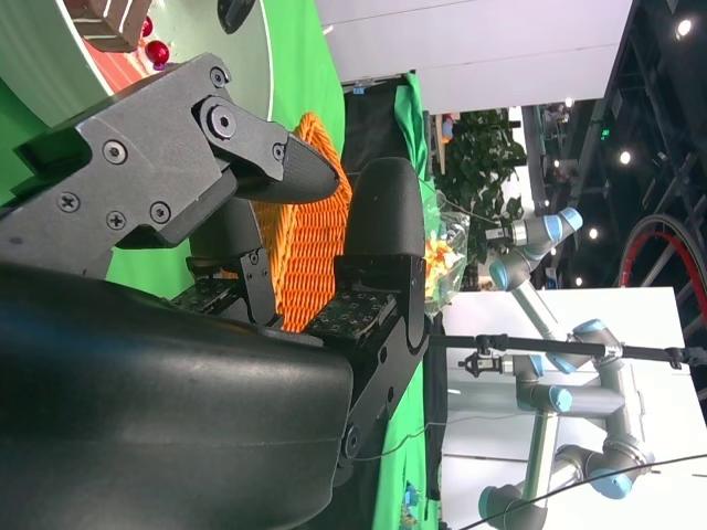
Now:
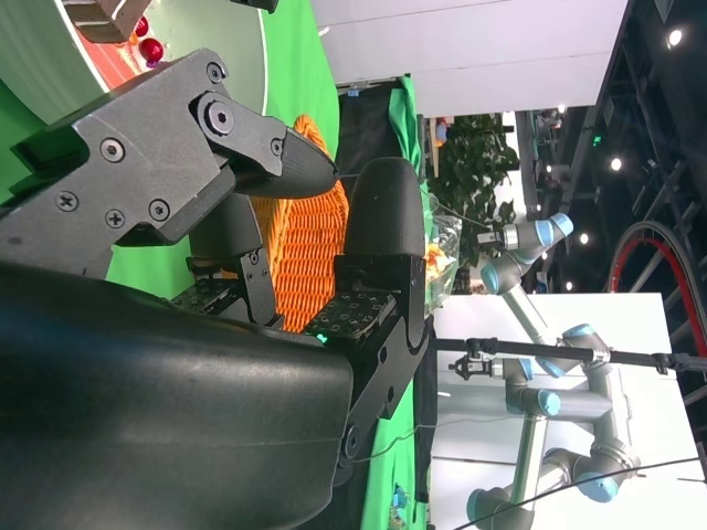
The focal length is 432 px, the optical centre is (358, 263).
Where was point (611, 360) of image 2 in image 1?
[623, 355]
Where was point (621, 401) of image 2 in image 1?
[634, 396]
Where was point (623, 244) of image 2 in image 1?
[633, 238]
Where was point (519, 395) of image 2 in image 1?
[530, 392]
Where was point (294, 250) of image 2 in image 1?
[302, 248]
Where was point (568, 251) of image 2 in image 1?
[577, 246]
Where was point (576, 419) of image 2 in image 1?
[588, 415]
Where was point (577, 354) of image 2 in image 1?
[588, 350]
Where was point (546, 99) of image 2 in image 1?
[552, 93]
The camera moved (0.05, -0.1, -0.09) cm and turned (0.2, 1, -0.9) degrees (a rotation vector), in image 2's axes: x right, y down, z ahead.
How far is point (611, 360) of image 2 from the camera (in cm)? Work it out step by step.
Same point in image 1: (623, 355)
Lens distortion: small
Without the rotation = (623, 355) rotated by (-0.2, -1, 0.9) degrees = (611, 360)
Disparity in x = 611 - 611 = 0 px, too small to triangulate
Depth by eye: about 85.1 cm
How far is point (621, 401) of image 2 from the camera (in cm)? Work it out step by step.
Same point in image 1: (634, 396)
Lens distortion: small
Without the rotation = (634, 396) rotated by (-0.2, -1, 0.9) degrees = (622, 400)
Disparity in x = 622 - 621 = 1 px, too small to triangulate
Depth by eye: about 151.5 cm
